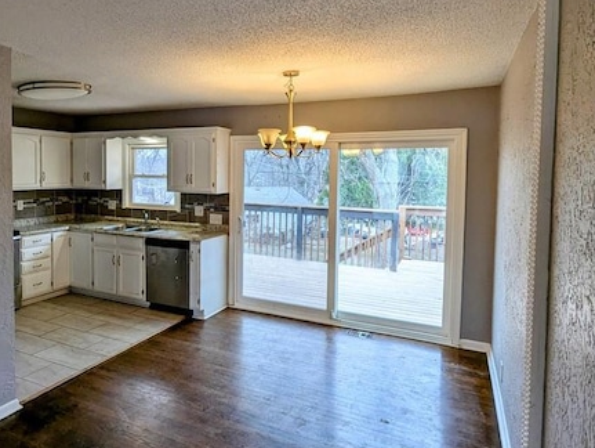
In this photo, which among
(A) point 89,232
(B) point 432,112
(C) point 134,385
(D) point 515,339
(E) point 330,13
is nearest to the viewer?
(E) point 330,13

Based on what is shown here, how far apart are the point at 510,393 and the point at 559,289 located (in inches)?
53.5

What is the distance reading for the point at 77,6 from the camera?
1.84m

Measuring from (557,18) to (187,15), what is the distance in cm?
152

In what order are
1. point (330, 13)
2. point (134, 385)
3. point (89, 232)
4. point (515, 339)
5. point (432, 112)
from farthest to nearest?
point (89, 232) → point (432, 112) → point (134, 385) → point (515, 339) → point (330, 13)

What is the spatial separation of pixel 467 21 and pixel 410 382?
101 inches

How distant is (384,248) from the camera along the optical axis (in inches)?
181

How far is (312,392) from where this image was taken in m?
3.30

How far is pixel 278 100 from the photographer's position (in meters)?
4.45

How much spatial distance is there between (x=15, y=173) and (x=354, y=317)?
4076 mm

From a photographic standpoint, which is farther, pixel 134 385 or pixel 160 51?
pixel 134 385

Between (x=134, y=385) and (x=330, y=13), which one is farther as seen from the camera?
(x=134, y=385)

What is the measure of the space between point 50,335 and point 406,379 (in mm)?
3179

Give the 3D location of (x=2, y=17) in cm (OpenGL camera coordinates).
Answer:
(-146, 102, -193)

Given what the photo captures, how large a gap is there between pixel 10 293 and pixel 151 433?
1243 mm

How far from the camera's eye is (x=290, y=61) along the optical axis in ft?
9.37

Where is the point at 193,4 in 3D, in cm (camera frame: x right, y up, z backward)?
(-47, 99, -187)

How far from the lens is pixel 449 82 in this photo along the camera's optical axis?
368 cm

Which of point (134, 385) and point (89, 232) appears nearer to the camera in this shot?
point (134, 385)

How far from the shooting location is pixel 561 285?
1550mm

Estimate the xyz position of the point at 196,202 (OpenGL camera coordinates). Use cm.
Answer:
(-125, 27, -524)

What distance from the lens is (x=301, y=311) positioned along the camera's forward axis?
483 centimetres

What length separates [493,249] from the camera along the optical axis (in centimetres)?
402
